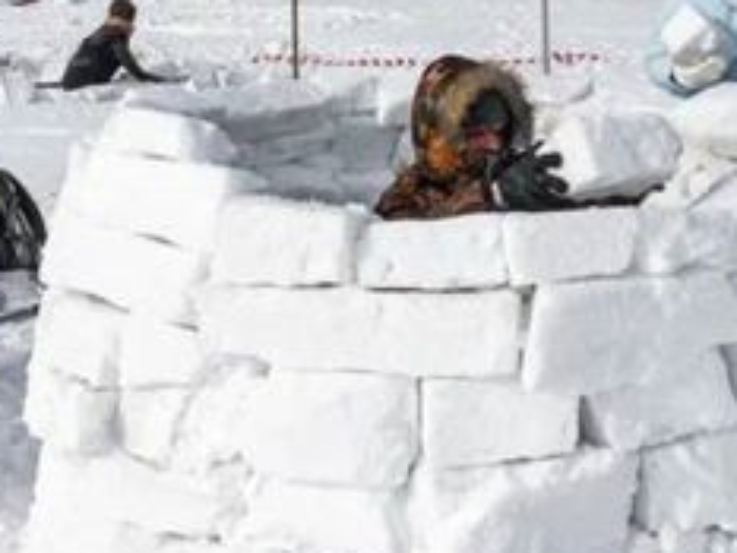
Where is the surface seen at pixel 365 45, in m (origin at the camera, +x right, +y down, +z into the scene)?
(-0.03, -2.22, 16.30)

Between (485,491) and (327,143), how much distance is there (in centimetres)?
218

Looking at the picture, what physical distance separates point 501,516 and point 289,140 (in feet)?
7.13

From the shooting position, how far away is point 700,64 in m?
4.97

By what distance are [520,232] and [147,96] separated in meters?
1.85

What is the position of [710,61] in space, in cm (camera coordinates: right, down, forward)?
(101, -64, 497)

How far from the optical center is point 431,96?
416 cm

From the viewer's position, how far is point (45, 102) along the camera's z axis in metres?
11.7

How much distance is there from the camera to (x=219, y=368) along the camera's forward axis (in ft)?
12.6

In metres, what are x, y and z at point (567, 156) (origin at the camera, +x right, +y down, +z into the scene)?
(0.45, -0.27, 3.86)

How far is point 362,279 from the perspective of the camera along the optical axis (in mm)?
3568

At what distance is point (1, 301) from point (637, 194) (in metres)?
3.10

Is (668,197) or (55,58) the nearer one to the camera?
(668,197)

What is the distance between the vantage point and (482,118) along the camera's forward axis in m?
4.14

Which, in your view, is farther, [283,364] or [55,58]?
[55,58]

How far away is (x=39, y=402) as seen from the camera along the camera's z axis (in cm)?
424

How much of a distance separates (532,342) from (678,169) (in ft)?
3.25

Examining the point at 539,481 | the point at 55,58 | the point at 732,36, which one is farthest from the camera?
the point at 55,58

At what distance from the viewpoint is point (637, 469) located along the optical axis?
11.9 ft

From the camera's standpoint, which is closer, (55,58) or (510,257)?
(510,257)

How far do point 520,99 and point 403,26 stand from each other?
1397cm

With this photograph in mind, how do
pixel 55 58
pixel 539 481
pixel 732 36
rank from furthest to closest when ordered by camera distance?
pixel 55 58 > pixel 732 36 > pixel 539 481

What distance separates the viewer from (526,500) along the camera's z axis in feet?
11.4
